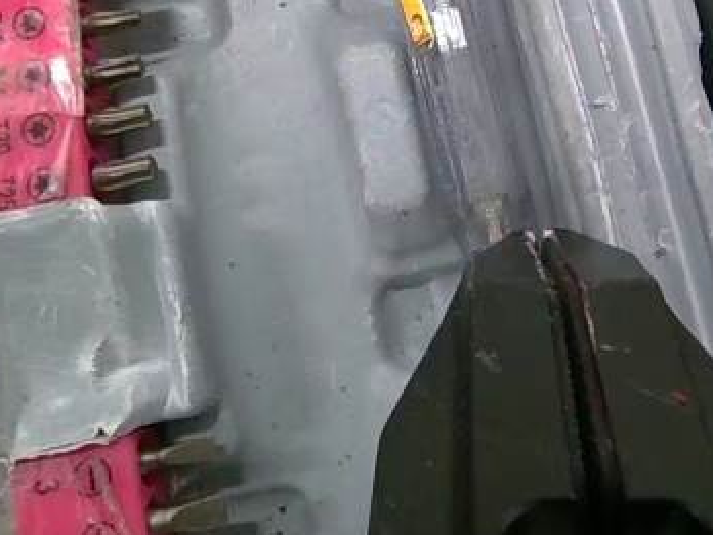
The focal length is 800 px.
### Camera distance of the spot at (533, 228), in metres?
0.104 metres from the camera.

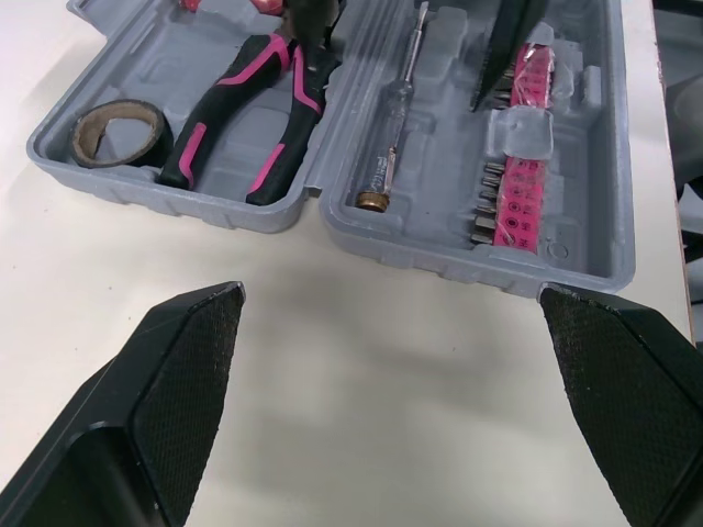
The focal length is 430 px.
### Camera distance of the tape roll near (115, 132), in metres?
0.197 metres from the camera.

